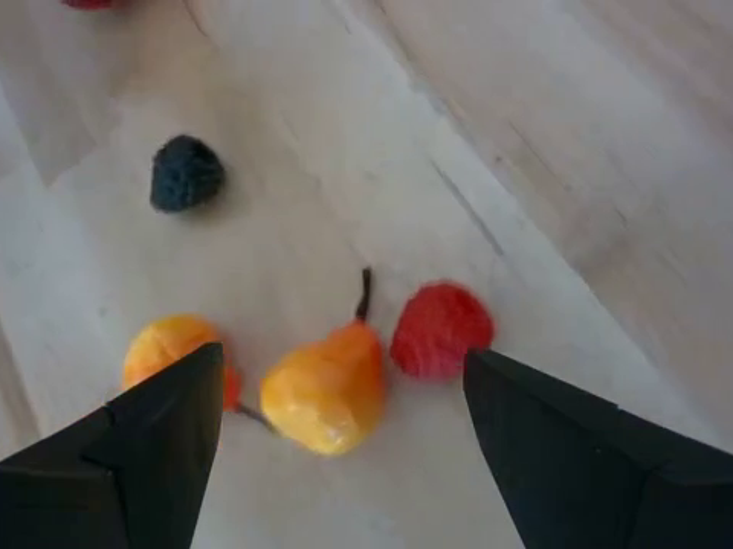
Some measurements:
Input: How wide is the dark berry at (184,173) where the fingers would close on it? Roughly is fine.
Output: 23 millimetres.
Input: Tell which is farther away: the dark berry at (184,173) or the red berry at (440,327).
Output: The dark berry.
